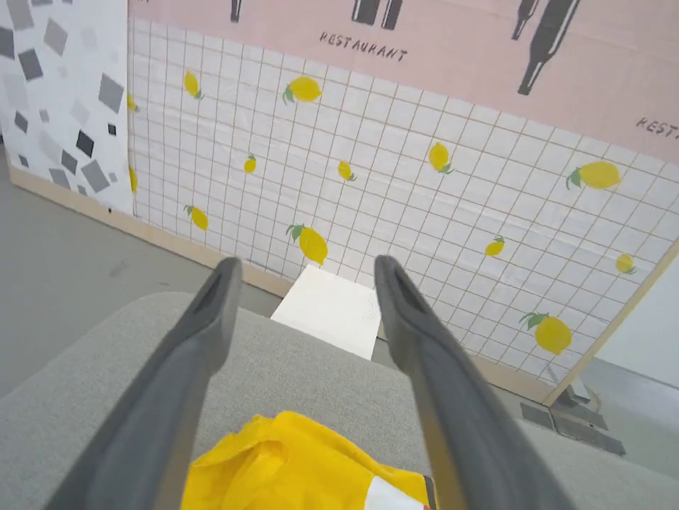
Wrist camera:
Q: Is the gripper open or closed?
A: Open
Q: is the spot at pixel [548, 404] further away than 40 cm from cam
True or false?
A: True
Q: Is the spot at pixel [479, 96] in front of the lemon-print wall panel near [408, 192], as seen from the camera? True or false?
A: True
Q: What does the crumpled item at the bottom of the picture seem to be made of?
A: Fabric or soft plastic
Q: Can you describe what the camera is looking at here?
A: Two blurry grey gripper fingers reach over a grey surface, with a bright yellow crumpled item between them at the bottom of the view. Behind it stands a low partition covered in a white grid pattern with lemons and a pink band with bottle drawings. A plain white object sits near the base of the partition.
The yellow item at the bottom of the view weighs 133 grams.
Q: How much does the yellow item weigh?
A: 133 grams
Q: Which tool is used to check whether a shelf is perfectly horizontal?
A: A spirit level
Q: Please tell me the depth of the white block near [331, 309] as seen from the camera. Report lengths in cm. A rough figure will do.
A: 78 cm
